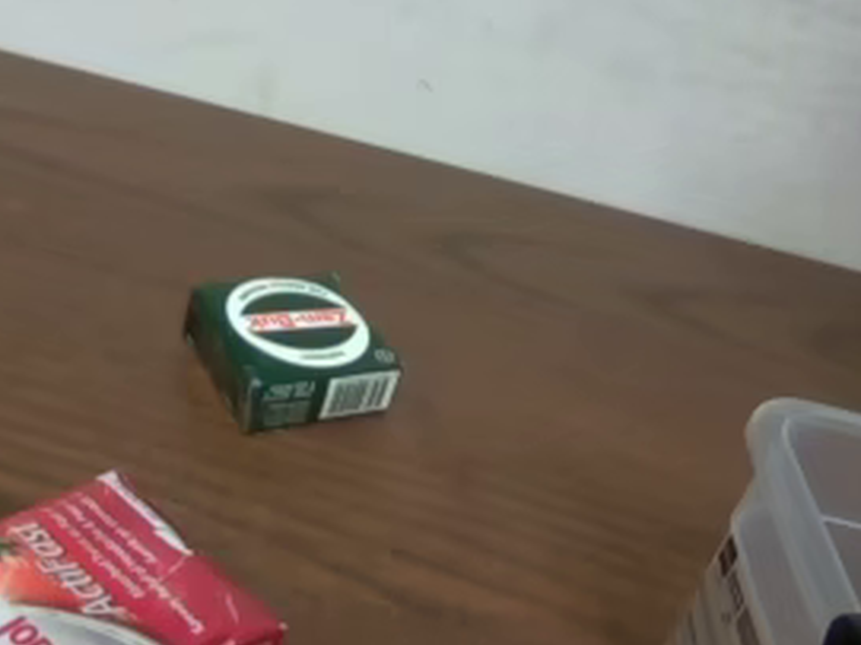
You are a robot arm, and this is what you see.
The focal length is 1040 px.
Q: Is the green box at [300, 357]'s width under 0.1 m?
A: yes
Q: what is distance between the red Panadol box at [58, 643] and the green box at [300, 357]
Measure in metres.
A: 0.158
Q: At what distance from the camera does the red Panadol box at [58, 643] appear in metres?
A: 0.241
